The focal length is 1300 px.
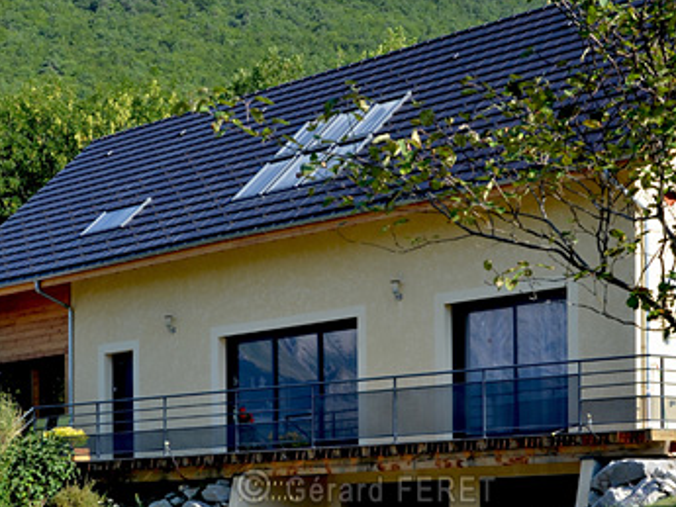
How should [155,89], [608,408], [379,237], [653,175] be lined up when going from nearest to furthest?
1. [653,175]
2. [608,408]
3. [379,237]
4. [155,89]

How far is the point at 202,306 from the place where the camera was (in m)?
20.9

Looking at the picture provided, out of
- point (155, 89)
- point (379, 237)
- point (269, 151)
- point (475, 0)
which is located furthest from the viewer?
point (475, 0)

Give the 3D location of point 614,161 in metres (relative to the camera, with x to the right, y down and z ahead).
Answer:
(1.28, -0.43, 5.98)

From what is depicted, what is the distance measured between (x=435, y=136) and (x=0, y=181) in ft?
104

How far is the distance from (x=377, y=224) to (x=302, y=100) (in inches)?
219

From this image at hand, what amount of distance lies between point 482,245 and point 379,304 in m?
2.00

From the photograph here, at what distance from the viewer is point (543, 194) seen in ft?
23.8

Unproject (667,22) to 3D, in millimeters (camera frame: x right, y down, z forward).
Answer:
(1472, -1033, 5796)

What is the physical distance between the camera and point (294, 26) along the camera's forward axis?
63.1 meters

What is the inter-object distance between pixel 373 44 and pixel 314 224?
42980 millimetres

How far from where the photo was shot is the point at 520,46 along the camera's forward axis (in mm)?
19759

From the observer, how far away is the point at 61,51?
5880 centimetres

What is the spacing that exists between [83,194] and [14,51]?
34078 millimetres

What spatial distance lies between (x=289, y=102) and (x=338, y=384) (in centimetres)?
649

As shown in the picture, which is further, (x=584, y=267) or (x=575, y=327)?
(x=575, y=327)

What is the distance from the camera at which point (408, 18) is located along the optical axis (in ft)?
215

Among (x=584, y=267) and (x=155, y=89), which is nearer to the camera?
(x=584, y=267)

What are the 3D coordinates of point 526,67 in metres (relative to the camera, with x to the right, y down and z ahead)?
(2.63, -2.60, 18.14)

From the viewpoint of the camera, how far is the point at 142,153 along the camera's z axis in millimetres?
25387

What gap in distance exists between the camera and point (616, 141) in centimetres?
621

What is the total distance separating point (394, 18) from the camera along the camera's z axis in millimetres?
64949

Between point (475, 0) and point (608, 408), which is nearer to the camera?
point (608, 408)
